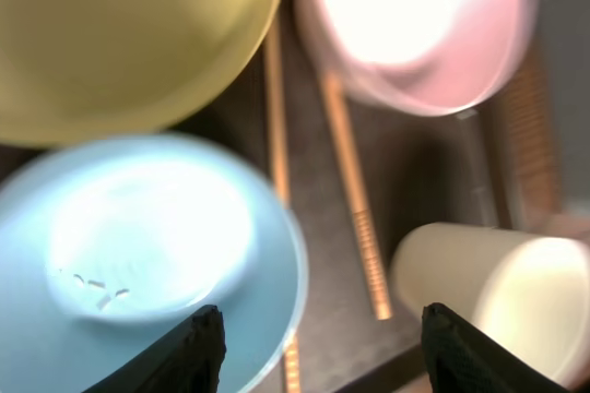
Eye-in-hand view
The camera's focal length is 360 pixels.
The lateral offset of the light blue bowl at x=38, y=353 from the gripper fingertips is 110 millimeters to the left.
For the fingertips to be even with the light blue bowl at x=38, y=353, the arm must advance 26 millimeters.
For the fingers to point right at the light blue bowl at x=38, y=353, the wrist-cam view says move down.
